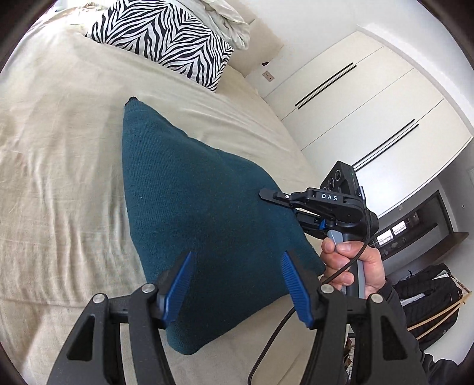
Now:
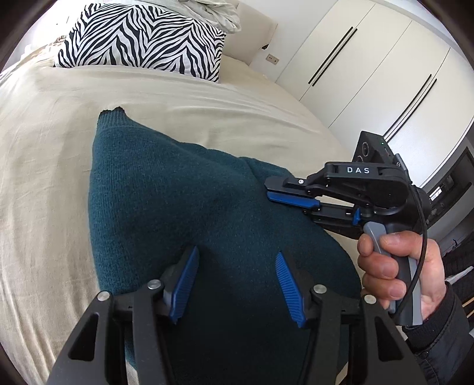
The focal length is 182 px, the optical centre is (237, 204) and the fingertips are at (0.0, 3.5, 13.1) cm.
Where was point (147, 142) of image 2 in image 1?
[165, 133]
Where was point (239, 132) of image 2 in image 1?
[224, 137]
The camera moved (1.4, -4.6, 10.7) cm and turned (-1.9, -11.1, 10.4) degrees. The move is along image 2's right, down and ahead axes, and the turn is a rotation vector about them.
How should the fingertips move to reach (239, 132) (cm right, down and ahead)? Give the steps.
In image 1: (224, 137)
Lens distortion: small
Corrected for the turn = (224, 137) rotated by (1.9, 11.1, -10.4) degrees = (247, 130)
Disparity in x = 247 − 239 = 8 px, too small to triangulate
Depth ≈ 29.4 cm
Right of the camera ≈ 0.4 cm
Down from the camera ≈ -12.3 cm
Offset = (right, down, depth) − fingertips = (0.4, -12.3, 29.4) − (0.0, 3.5, 13.1) = (0.4, -15.8, 16.3) cm
Between the fingers? no
